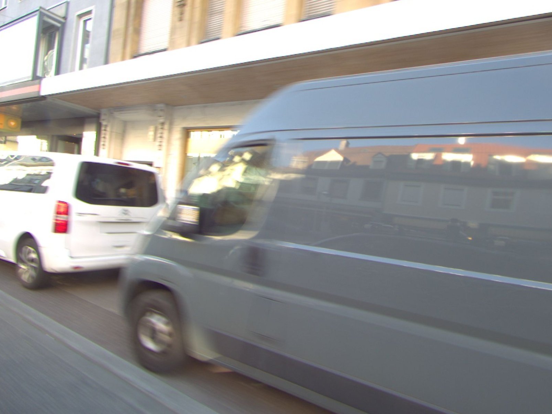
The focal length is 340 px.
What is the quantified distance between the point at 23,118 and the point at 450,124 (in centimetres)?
1507

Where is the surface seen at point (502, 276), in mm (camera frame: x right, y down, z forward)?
(1082, 318, 1563)

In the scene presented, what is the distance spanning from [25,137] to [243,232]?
1536 cm

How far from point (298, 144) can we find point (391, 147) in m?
0.62

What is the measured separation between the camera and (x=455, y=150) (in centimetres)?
175

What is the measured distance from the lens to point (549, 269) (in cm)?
148

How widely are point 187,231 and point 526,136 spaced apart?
2182 millimetres

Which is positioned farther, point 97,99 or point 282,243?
point 97,99

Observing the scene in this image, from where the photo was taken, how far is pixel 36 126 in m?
13.5

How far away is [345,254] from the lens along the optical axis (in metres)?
1.99

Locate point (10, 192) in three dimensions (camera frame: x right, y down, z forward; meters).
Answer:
(-3.85, -0.19, 5.17)

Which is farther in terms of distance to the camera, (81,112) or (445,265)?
(81,112)

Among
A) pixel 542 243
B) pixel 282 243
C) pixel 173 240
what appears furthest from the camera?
pixel 173 240

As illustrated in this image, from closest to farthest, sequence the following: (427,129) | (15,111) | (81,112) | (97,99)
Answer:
(427,129), (97,99), (81,112), (15,111)

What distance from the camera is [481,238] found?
164cm

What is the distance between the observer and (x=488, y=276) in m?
1.60

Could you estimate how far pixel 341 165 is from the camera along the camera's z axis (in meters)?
2.07

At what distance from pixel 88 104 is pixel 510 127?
10.6 meters

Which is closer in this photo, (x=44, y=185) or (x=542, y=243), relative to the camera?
(x=542, y=243)

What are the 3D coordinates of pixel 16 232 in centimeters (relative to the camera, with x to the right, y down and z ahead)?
(-367, 35, 500)

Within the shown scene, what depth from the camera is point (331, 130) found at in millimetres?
2163

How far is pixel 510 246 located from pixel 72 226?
16.4ft

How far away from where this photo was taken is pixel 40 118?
12424 millimetres
